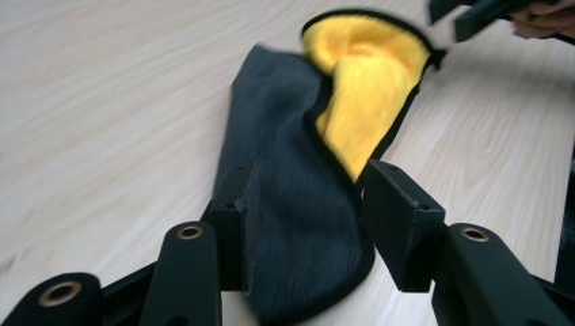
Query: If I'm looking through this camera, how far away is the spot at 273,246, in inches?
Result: about 7.0 inches
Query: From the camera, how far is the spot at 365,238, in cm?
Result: about 18.6 centimeters
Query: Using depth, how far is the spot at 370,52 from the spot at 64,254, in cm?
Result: about 27.1 centimeters
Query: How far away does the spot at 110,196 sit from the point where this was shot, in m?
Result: about 0.198 meters
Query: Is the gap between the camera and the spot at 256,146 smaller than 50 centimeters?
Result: yes
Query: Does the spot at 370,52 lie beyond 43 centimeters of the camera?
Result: no
